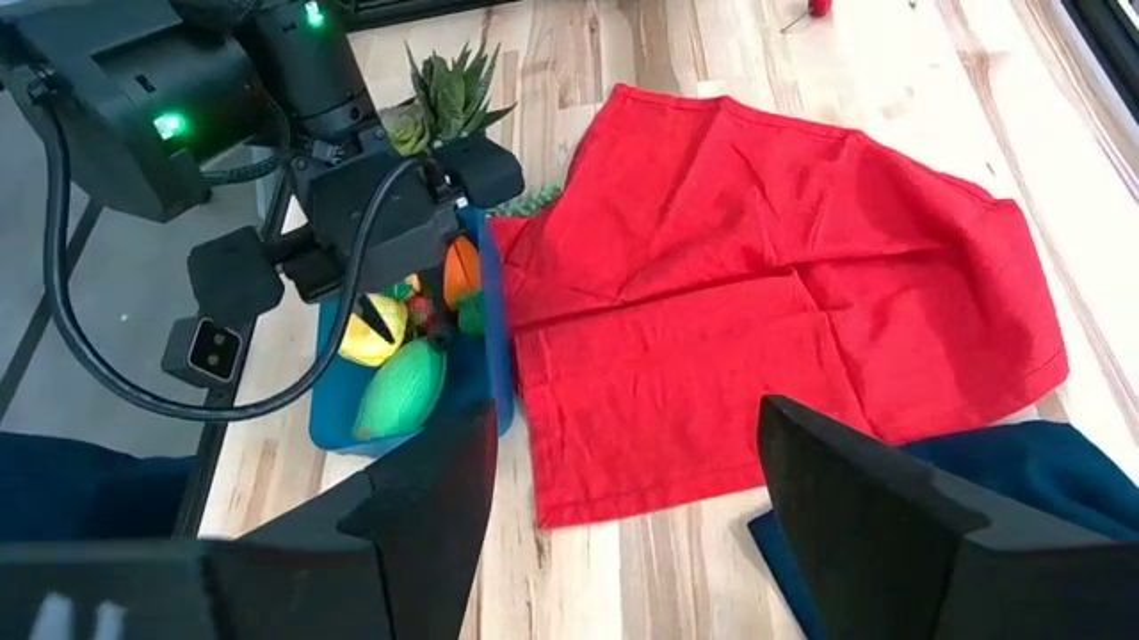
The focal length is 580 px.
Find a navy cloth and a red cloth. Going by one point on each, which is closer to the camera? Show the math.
Navy cloth: pixel (1034, 461), depth ≈ 32.0 cm
Red cloth: pixel (753, 260), depth ≈ 42.6 cm
Comparison: 32.0 < 42.6
Closer: navy cloth
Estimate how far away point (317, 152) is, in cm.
27.8
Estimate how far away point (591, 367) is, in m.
0.421
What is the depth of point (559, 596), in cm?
36.2
